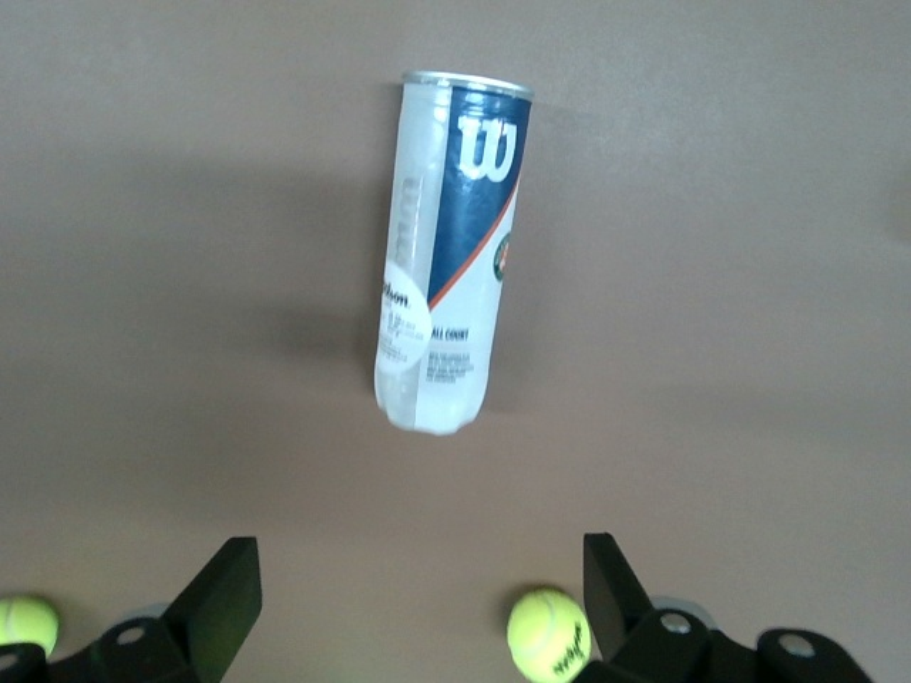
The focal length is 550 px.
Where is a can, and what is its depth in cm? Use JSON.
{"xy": [463, 124], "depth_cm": 28.3}
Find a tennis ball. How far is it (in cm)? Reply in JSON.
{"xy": [548, 632], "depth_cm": 43.1}
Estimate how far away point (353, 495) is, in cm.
44.8
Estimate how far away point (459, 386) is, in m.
0.34
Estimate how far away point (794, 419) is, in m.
0.41
